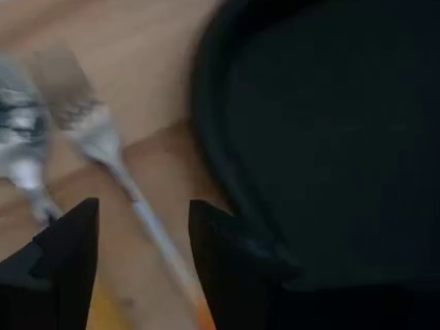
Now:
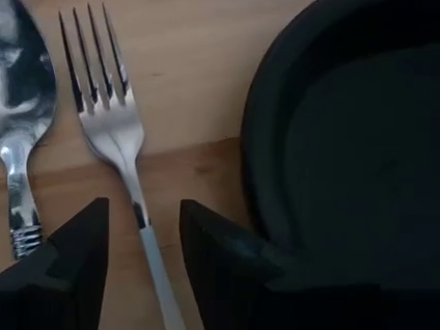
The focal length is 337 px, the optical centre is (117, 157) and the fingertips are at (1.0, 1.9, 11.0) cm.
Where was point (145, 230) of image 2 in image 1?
[140, 203]
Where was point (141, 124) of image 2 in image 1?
[114, 129]
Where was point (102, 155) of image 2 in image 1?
[92, 157]
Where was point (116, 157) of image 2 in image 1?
[103, 156]
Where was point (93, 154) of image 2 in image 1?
[86, 158]
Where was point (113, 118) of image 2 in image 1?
[91, 130]
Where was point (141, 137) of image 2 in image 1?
[117, 139]
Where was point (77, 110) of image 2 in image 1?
[64, 128]
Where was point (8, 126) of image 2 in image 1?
[18, 155]
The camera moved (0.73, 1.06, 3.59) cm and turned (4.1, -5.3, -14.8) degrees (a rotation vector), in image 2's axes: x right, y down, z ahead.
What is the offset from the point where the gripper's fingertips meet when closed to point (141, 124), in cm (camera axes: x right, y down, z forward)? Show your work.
Same point in image 1: (114, 129)
Lens distortion: small
With the camera's turn undone = (114, 129) rotated by (-4.1, 5.3, 14.8) degrees = (149, 157)
Shift in y = 157 − 124 = 33 px
Pixels from centre = 157 − 157 = 0 px
Depth = (focal length × move down − pixels from centre × move ahead) / shift = (337 × 1.06 − 0 × 3.59) / 33 = (357.22 − 0) / 33 = 357.22 / 33 = 10.8 cm
Right of the camera = (x − centre x) × depth / focal length = (141 − 117) × 10.8 / 337 = 0.8 cm
Down from the camera = (y − centre y) × depth / focal length = (124 − 157) × 10.8 / 337 = -1.1 cm
From the fingertips = (right, down, depth) − fingertips = (0.8, -1.1, 10.8) − (1.0, 1.9, 11.0) = (-0.2, -3.0, -0.2) cm
Between the fingers? no
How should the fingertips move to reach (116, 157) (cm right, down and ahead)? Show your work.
Same point in image 1: (103, 156)
Lens distortion: small
With the camera's turn undone = (103, 156) rotated by (-4.1, 5.3, 14.8) degrees = (131, 180)
Shift in y = 180 − 157 = 23 px
Pixels from centre = 180 − 157 = 23 px
Depth = (focal length × move down − pixels from centre × move ahead) / shift = (337 × 1.06 − 23 × 3.59) / 23 = (357.22 − 82.57) / 23 = 274.65 / 23 = 11.9 cm
Right of the camera = (x − centre x) × depth / focal length = (116 − 117) × 11.9 / 337 = 0.0 cm
Down from the camera = (y − centre y) × depth / focal length = (157 − 157) × 11.9 / 337 = 0.0 cm
From the fingertips = (right, down, depth) − fingertips = (0.0, 0.0, 11.9) − (1.0, 1.9, 11.0) = (-1.0, -1.9, 0.9) cm
Between the fingers? no
